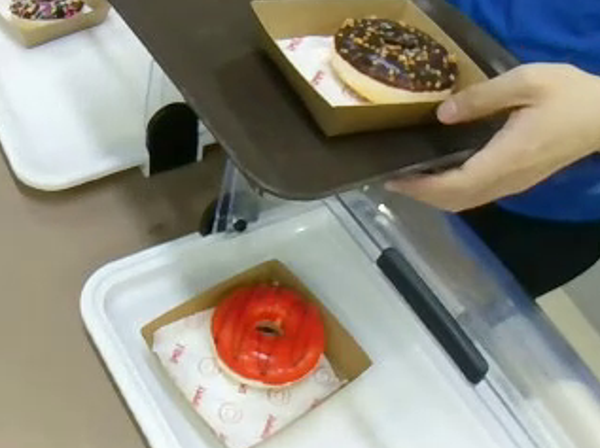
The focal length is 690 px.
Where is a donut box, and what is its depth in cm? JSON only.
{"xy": [245, 414], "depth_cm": 53.0}
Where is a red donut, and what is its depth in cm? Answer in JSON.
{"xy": [269, 333], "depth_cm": 54.7}
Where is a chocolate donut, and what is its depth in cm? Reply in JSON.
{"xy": [387, 59], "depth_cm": 45.5}
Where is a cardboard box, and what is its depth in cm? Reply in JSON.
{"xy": [286, 17], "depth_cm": 46.8}
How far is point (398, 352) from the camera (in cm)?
58.9
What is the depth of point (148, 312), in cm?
56.4
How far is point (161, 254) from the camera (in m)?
0.584
